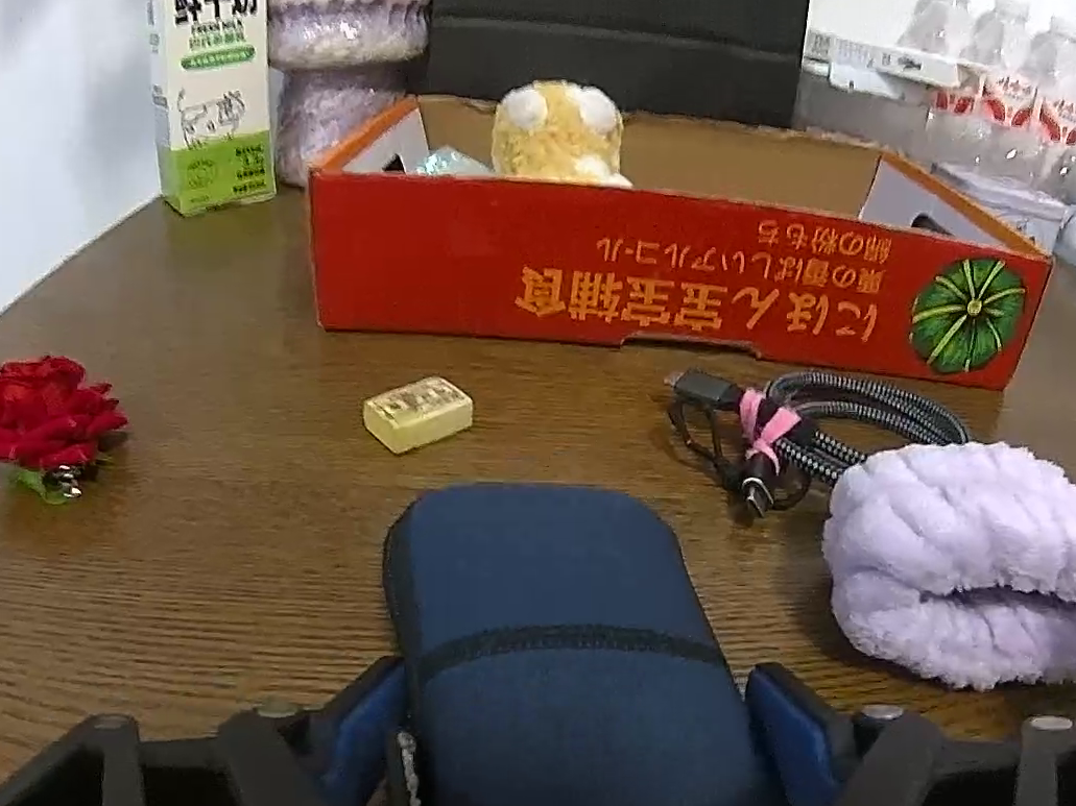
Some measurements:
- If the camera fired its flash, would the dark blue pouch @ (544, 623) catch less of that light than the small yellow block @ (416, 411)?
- No.
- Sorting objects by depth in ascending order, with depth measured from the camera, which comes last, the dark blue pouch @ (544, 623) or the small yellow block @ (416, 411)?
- The small yellow block.
